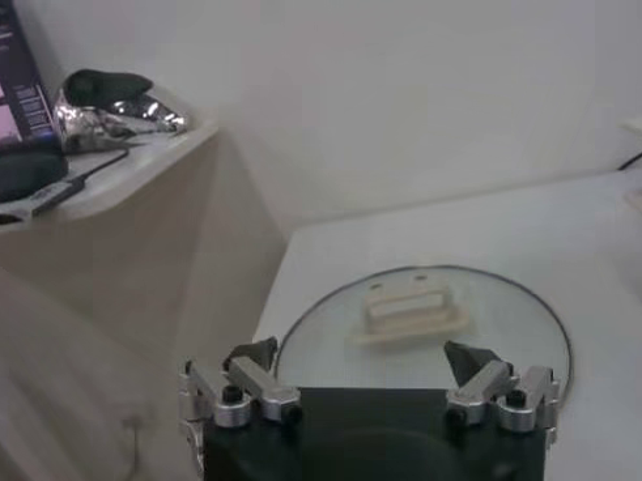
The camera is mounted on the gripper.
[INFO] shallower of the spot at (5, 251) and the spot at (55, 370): spot at (5, 251)
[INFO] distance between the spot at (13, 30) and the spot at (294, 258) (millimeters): 524
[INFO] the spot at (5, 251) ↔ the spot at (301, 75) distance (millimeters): 671
